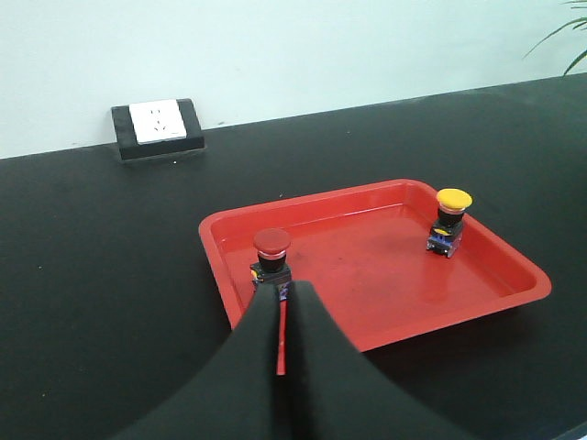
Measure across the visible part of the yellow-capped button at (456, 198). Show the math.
Real size ≈ 4.0 cm
Edge pixels: (437, 198), (471, 198)
Size in pixels = 471 - 437 = 34 px
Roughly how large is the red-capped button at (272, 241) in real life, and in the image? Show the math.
Real size ≈ 3.7 cm
Edge pixels: (253, 241), (290, 241)
Size in pixels = 290 - 253 = 37 px
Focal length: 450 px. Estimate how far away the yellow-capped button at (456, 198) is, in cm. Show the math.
Distance from the camera = focal length · real size / size in pixels = 450 · 4.0 / 34 = 52.9 cm
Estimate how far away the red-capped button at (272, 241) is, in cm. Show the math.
Distance from the camera = focal length · real size / size in pixels = 450 · 3.7 / 37 = 45.0 cm
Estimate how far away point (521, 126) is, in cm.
93.7
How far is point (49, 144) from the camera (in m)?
0.828
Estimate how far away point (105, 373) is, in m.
0.415
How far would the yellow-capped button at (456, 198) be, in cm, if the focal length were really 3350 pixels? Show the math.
Distance from the camera = focal length · real size / size in pixels = 3350 · 4.0 / 34 = 394.1 cm
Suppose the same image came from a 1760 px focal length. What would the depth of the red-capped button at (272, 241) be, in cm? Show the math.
Distance from the camera = focal length · real size / size in pixels = 1760 · 3.7 / 37 = 176.0 cm
